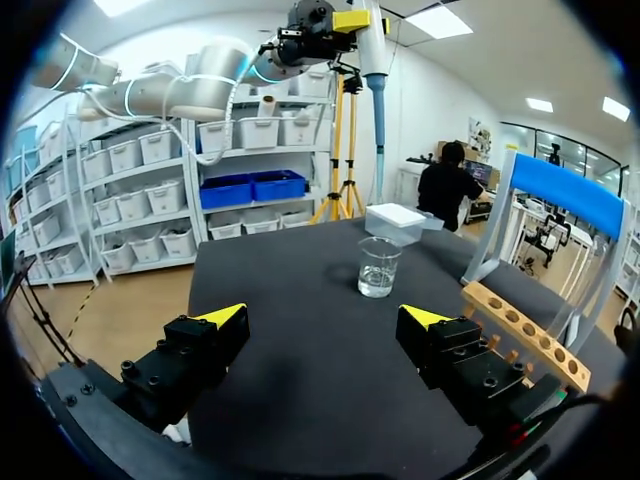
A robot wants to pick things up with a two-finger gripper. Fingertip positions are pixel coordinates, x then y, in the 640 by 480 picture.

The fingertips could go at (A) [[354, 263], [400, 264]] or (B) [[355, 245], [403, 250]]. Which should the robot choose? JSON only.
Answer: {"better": "A", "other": "misses"}

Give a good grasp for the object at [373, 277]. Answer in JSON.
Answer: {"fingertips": [[350, 259], [404, 267]]}

